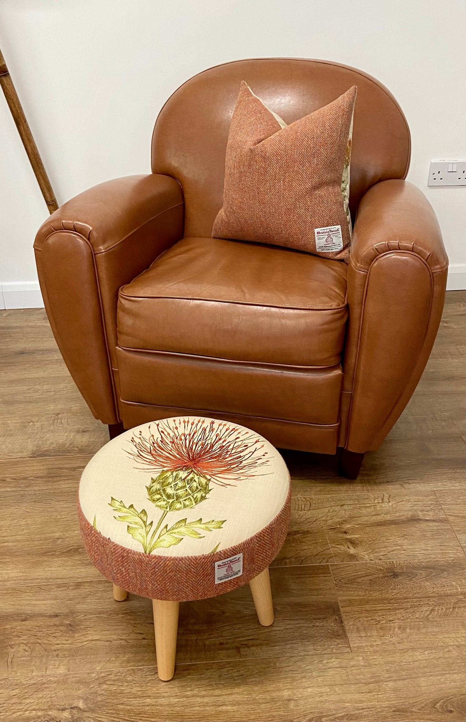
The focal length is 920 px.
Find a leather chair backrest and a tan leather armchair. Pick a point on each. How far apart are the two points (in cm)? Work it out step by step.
Leather chair backrest: pixel (292, 101), depth ≈ 230.9 cm
Tan leather armchair: pixel (248, 295), depth ≈ 192.7 cm
Gap in the image plane ≈ 52.7 cm
Depth gap = 230.9 − 192.7 = 38.2 cm
Total distance = √(gap in the image plane² + depth gap²) = √(52.7² + 38.2²) = 65.1 cm
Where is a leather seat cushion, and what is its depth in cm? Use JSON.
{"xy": [236, 303], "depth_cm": 191.2}
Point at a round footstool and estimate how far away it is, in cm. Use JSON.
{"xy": [184, 516], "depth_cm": 156.1}
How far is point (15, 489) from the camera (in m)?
2.086
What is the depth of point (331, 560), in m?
1.887
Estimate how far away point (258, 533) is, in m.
1.571
